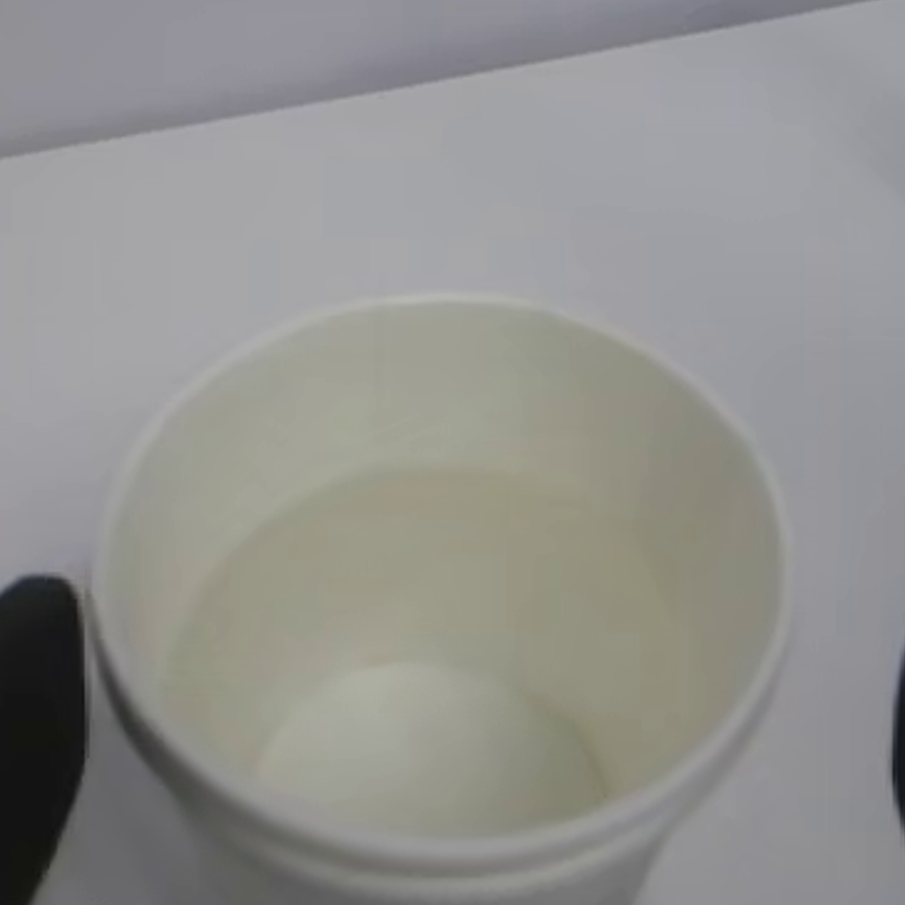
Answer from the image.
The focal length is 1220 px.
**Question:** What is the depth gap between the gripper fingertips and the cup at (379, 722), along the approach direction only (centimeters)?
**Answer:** Approx. 5.8cm

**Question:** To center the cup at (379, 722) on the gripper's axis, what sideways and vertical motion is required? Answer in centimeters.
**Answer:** 1.9cm to the left; 5.7cm down

